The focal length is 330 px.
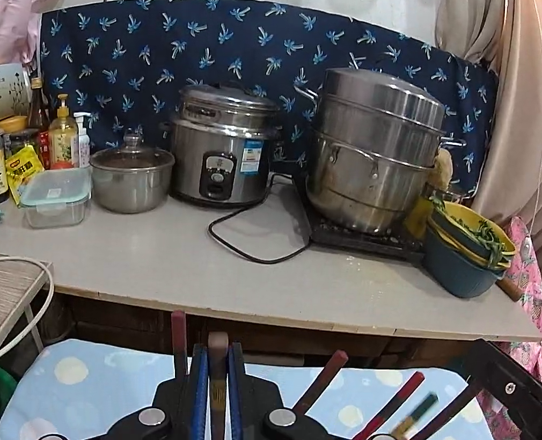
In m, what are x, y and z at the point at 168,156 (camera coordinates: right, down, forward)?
(-0.218, -0.141, 0.684)

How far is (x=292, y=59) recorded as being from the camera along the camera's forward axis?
2.792 ft

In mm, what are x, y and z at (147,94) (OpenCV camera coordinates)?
(-350, -385, 887)

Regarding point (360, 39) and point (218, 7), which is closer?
point (218, 7)

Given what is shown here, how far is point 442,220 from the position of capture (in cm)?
64.0

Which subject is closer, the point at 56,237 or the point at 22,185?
the point at 56,237

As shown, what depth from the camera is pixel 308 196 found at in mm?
750

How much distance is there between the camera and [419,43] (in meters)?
0.836

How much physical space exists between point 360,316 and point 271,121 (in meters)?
0.455

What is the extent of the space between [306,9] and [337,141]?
18.24 inches

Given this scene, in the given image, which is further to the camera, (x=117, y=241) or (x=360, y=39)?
(x=360, y=39)

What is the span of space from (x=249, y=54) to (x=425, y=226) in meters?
0.637

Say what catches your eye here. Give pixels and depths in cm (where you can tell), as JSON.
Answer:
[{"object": "steel steamer pot", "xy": [372, 155], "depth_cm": 59.7}, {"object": "counter", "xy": [217, 262], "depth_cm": 56.0}, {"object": "rice cooker", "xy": [222, 155], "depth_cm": 67.4}, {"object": "brown chopstick", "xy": [217, 402]}, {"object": "small lidded pot", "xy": [131, 179], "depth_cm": 62.1}]

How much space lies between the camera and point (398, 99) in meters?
0.554

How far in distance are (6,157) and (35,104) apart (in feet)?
0.593

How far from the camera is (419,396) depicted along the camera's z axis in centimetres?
41.0

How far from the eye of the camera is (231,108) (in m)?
0.652

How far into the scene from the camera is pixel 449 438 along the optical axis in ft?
1.125
